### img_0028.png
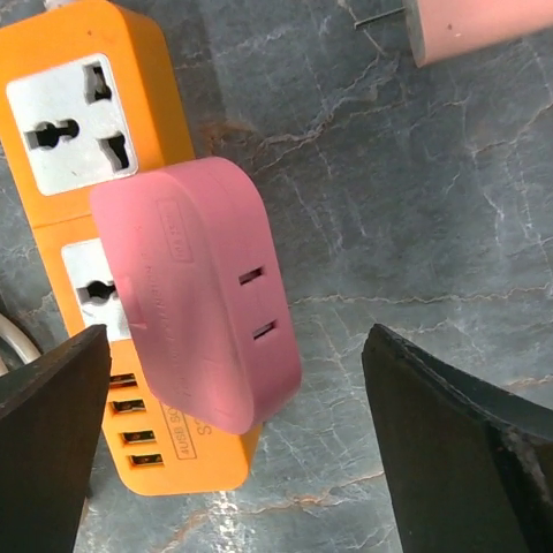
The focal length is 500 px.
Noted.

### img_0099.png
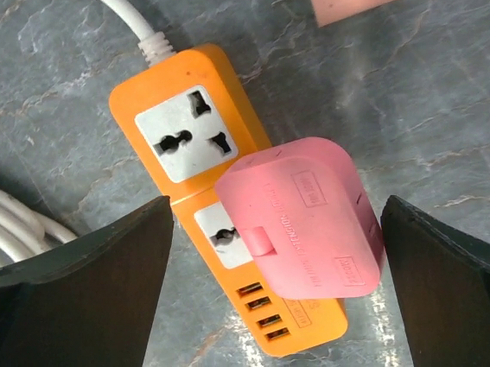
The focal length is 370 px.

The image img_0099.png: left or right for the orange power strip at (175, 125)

left

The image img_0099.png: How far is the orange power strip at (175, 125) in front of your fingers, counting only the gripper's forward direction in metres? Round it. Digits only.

0.03

